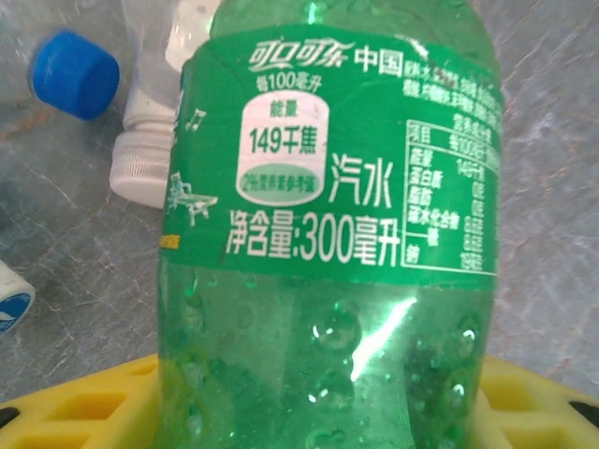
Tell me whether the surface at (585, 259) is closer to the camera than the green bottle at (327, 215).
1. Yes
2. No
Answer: 2. No
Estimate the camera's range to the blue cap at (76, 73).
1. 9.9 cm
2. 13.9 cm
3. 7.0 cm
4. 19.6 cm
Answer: 2. 13.9 cm
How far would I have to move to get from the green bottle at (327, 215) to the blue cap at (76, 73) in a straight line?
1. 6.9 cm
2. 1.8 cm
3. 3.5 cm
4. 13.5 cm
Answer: 4. 13.5 cm
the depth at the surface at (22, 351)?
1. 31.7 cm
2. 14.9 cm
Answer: 2. 14.9 cm
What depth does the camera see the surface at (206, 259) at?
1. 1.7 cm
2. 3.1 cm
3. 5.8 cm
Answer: 3. 5.8 cm
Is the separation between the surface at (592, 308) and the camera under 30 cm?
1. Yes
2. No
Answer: 1. Yes
